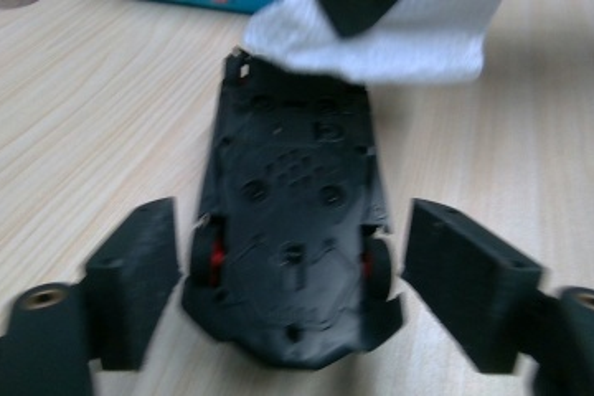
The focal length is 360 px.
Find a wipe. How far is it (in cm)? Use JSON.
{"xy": [419, 48], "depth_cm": 13.6}
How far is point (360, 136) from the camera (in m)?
0.121
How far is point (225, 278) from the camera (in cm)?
9.1
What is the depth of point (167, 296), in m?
0.086
